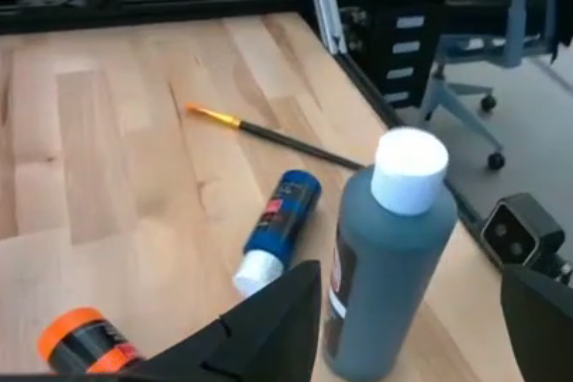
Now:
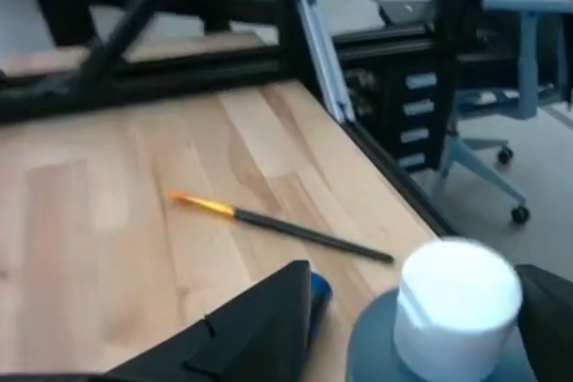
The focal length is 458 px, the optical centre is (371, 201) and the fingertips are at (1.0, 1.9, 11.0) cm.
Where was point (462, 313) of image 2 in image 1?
[411, 168]
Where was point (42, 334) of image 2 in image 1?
[88, 206]
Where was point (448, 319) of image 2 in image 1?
[404, 170]
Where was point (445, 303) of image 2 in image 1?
[402, 161]
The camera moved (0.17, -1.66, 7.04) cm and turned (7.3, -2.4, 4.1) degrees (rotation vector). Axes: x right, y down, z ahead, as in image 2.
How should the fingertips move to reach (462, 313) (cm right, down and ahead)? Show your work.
Match in image 1: (411, 168)
Lens distortion: small
Corrected for the turn = (411, 168) rotated by (-7.3, 2.4, -4.1) degrees = (430, 223)
Shift in y = 223 - 313 = -90 px
Pixels from centre = 223 - 201 = 22 px
Depth = (focal length × move down - pixels from centre × move ahead) / shift = (458 × (-1.66) - 22 × 7.04) / (-90) = (-760.28 - 154.88) / (-90) = -915.16 / (-90) = 10.2 cm
Right of the camera = (x - centre x) × depth / focal length = (462 - 371) × 10.2 / 458 = 2.0 cm
Down from the camera = (y - centre y) × depth / focal length = (313 - 201) × 10.2 / 458 = 2.5 cm
From the fingertips = (right, down, depth) - fingertips = (2.0, 2.5, 10.2) - (1.0, 1.9, 11.0) = (1.0, 0.6, -0.8) cm
Between the fingers? yes
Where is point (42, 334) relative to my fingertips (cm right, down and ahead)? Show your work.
Match in image 1: (88, 206)
Lens distortion: small
Corrected for the turn = (88, 206) rotated by (-7.3, 2.4, -4.1) degrees = (114, 283)
Shift in x = 114 - 42 = 72 px
Pixels from centre = 114 - 371 = -257 px
Depth = (focal length × move right - pixels from centre × move ahead) / shift = (458 × 0.17 - (-257) × 7.04) / 72 = (77.86 - (-1809.28)) / 72 = 1887.14 / 72 = 26.2 cm
Right of the camera ≈ -19.1 cm
Down from the camera ≈ 7.7 cm
From the fingertips = (right, down, depth) - fingertips = (-19.1, 7.7, 26.2) - (1.0, 1.9, 11.0) = (-20.1, 5.8, 15.2) cm
Between the fingers? no
